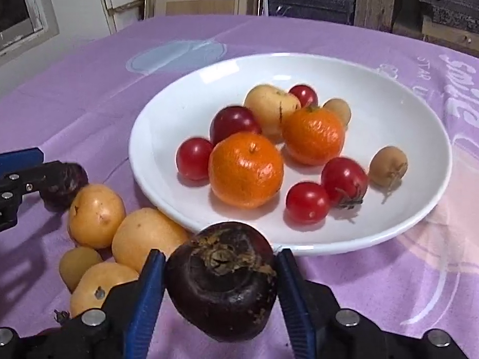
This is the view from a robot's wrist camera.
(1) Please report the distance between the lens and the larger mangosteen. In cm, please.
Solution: 10.5 cm.
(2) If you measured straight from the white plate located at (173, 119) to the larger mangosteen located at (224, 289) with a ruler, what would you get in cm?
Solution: 21.0 cm.
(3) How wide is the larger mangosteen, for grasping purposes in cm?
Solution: 4.1 cm.
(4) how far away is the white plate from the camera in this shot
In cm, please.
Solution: 28.7 cm.
